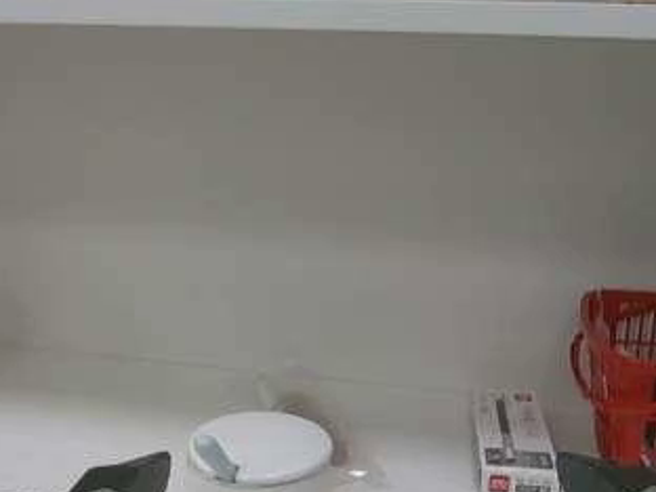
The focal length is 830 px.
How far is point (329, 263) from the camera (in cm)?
77.9
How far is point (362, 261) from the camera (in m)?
0.77
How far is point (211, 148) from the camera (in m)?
0.77
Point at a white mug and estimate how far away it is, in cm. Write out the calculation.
Position in the image: (257, 472)
Opposite edges: (186, 476), (333, 476)
Size in the image = 333 - 186 = 147 px
Physical size ~ 8.3 cm
Distance = focal length * physical size / size in the image = 830 * 8.3 / 147 = 46.9 cm
